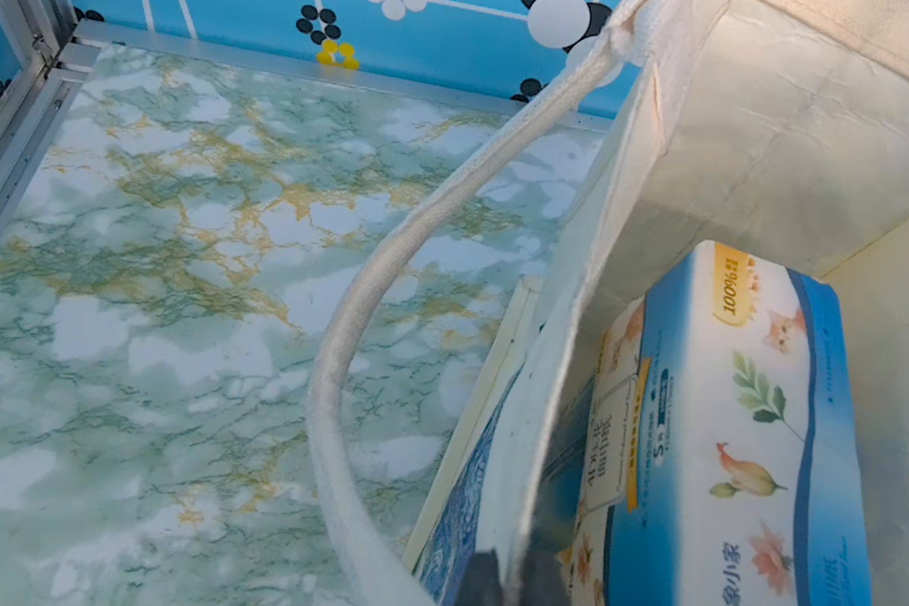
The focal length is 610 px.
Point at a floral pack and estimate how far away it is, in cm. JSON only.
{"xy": [716, 557], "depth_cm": 18.4}
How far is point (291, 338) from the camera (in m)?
0.406
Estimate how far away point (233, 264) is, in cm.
42.4
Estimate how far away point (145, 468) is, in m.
0.346
